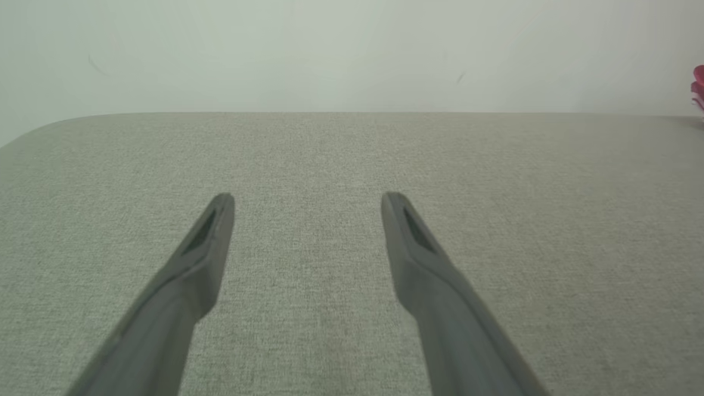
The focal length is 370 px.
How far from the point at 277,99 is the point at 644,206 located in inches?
19.21

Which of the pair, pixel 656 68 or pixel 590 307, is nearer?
pixel 590 307

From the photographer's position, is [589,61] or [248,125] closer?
[248,125]

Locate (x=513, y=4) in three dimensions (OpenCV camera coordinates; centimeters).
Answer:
(24.4, -29.5, 57.9)

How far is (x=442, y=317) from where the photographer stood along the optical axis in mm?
73

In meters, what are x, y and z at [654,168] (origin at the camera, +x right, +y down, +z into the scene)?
(0.283, -0.028, 0.370)

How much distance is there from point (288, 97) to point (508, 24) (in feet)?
1.188

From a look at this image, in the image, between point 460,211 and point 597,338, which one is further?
point 460,211

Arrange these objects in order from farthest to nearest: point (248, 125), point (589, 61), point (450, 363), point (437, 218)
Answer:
1. point (589, 61)
2. point (248, 125)
3. point (437, 218)
4. point (450, 363)

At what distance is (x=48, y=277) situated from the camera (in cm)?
20.2

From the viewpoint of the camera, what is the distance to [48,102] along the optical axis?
1.768 ft

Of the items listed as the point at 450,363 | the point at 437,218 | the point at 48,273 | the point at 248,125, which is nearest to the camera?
the point at 450,363

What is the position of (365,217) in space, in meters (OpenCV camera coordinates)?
(0.010, 0.014, 0.266)

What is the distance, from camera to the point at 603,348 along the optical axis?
0.204 m

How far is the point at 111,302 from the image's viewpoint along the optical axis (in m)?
0.194

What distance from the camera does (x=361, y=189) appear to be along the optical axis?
0.295m

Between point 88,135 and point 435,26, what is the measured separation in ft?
1.667

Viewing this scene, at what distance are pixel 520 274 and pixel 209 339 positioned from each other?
18.7 cm

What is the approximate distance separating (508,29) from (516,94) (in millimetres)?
112

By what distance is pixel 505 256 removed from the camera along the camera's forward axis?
9.84 inches

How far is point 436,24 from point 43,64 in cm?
62.1

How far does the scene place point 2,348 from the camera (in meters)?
0.166

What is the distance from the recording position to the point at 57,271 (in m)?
0.206
